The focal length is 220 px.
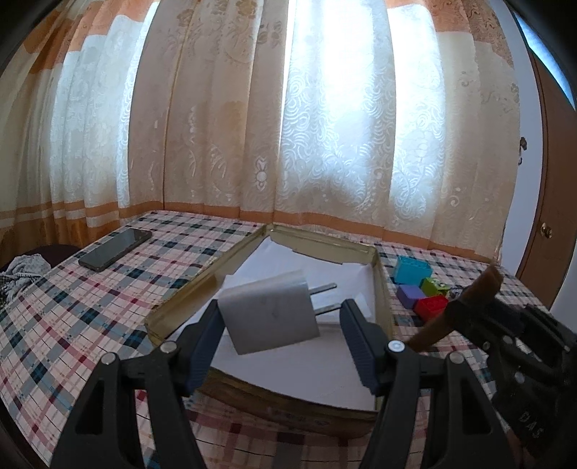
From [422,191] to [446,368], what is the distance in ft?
1.68

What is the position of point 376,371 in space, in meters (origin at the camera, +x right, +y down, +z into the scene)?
(0.035, 0.046, 0.066)

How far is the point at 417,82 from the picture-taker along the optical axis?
331mm

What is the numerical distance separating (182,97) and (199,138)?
12.6cm

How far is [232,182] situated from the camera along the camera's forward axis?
0.51 m

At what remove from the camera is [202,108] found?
42.8 cm

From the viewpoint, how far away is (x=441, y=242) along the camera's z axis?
0.50 meters

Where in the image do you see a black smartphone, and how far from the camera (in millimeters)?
[114,249], 313 millimeters

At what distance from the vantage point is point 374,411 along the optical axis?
0.318ft

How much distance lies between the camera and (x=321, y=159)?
49.1 cm

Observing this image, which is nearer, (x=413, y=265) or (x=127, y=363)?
(x=127, y=363)

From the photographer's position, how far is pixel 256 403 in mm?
118

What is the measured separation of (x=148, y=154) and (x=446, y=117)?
771mm

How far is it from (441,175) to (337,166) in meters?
0.27

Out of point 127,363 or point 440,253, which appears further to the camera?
point 440,253

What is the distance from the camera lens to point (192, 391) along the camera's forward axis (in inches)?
2.48

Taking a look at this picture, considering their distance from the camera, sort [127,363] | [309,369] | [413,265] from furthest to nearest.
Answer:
[413,265] → [309,369] → [127,363]

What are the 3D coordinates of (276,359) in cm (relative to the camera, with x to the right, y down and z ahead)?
(-0.5, 10.2, 18.1)
